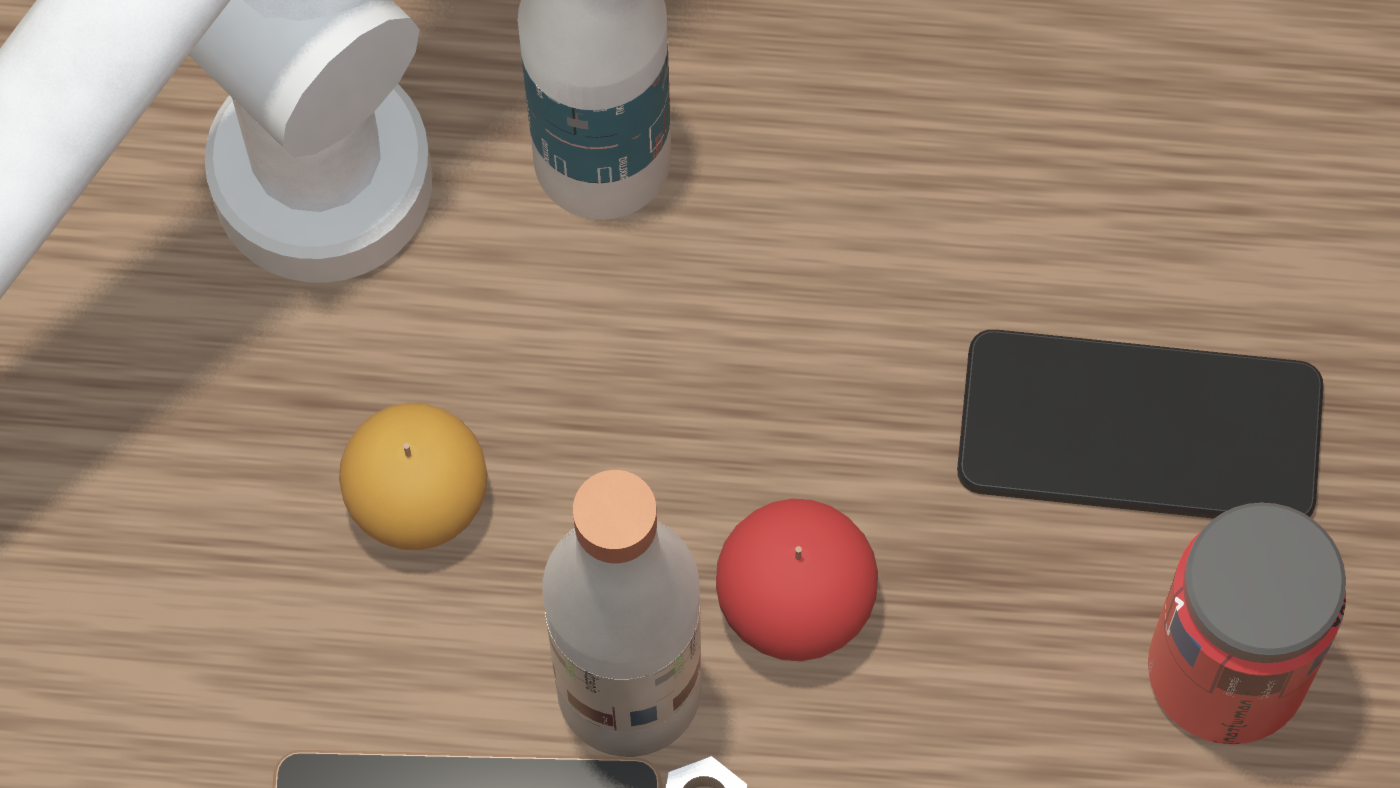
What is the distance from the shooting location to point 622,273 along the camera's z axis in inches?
67.23

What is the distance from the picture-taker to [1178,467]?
166.7 cm

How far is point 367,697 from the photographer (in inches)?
64.69

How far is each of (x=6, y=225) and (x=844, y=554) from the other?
36.5cm

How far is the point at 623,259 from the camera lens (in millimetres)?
1710

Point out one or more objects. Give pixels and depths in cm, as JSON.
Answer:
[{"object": "jar", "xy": [1247, 623], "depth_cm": 151.8}]

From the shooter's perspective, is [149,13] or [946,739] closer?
[149,13]

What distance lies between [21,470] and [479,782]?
0.788ft

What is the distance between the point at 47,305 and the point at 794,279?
12.62 inches

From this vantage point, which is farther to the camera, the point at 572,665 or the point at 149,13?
the point at 572,665

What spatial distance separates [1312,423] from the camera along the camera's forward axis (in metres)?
1.673

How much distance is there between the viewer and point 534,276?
5.602 feet

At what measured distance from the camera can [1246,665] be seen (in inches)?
60.27

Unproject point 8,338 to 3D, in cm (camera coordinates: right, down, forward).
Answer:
(-29.6, -2.4, 169.9)

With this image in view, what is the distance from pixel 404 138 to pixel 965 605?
0.310m

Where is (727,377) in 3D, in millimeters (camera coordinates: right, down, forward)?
(12, -7, 1691)

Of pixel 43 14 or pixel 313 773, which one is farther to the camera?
pixel 313 773

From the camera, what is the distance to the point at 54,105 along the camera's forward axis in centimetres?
145.0
